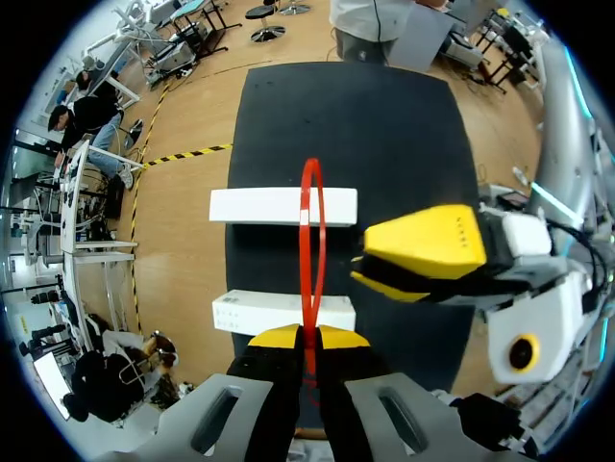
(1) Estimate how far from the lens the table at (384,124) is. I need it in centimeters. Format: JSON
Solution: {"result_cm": 45.2}
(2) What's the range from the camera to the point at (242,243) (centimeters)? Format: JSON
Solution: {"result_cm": 46.9}
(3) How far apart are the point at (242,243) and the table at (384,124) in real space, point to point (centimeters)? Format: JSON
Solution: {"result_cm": 47.3}
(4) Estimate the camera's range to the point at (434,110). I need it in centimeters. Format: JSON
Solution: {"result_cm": 44.1}
